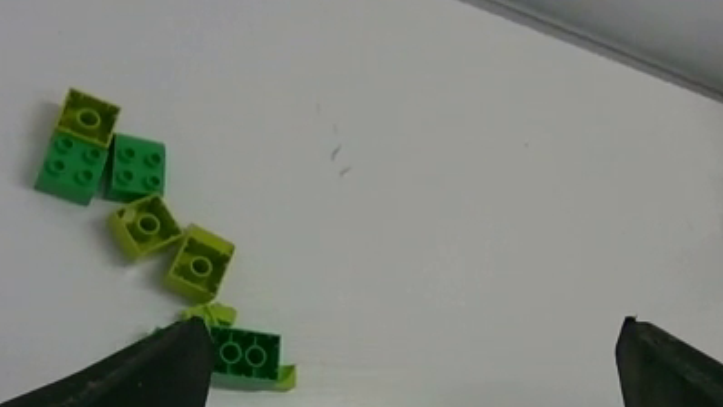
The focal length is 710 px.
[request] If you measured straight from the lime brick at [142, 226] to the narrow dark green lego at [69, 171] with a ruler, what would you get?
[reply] roughly 5 cm
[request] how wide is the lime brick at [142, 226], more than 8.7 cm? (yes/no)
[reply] no
